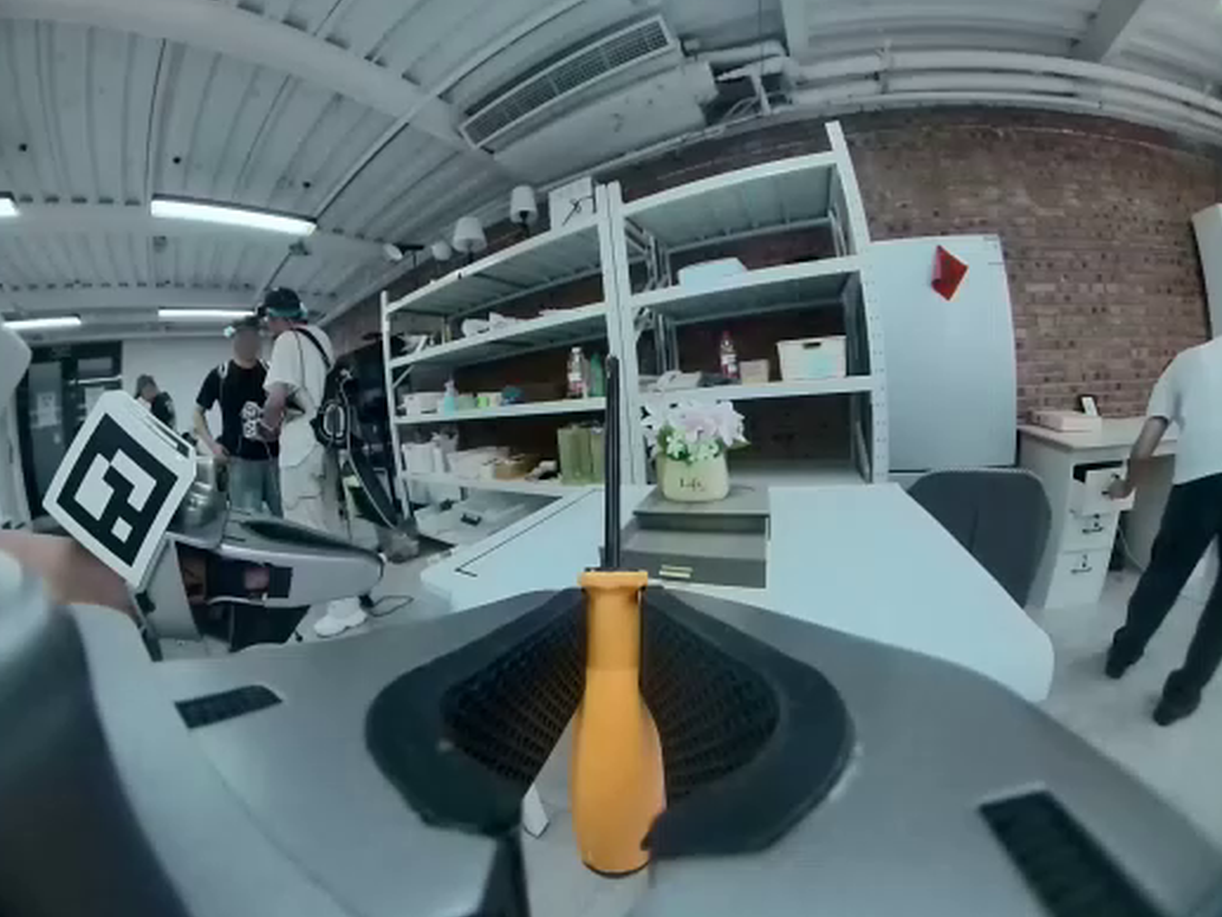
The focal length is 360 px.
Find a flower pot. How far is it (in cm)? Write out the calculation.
Position in the image: (681, 480)
Endpoints: (658, 480), (726, 477)
Size in pixels = sqrt((726 - 658)**2 + (480 - 477)**2) = 68 px
True size ~ 12.7 cm
Distance from the camera = focal length * true size / size in pixels = 360 * 12.7 / 68 = 67.2 cm
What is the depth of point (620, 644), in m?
0.10
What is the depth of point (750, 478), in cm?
150.1
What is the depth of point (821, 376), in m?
1.19
